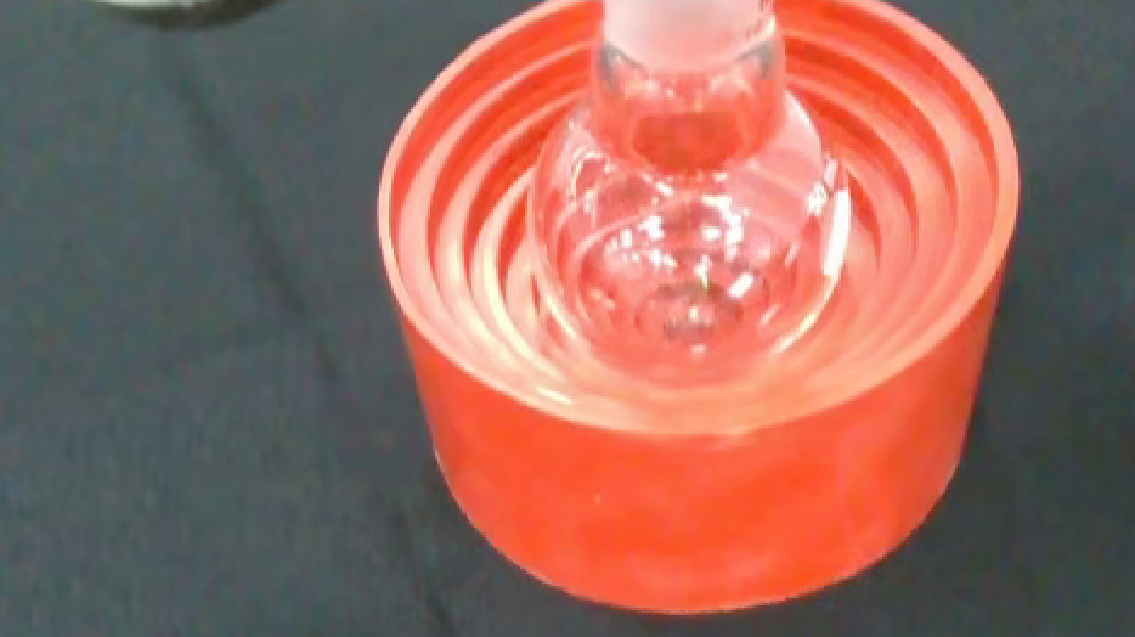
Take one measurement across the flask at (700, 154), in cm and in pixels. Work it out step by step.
Actual size: about 4.2 cm
Edges: (540, 154), (827, 154)
Size in the image = 827 - 540 = 287 px
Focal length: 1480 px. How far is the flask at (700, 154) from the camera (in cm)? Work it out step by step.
Depth = focal length * actual size / size in the image = 1480 * 4.2 / 287 = 21.7 cm
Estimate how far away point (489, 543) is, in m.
0.249
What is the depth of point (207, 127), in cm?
31.7
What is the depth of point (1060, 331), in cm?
26.0
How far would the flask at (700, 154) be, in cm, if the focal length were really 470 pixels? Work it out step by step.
Depth = focal length * actual size / size in the image = 470 * 4.2 / 287 = 6.9 cm
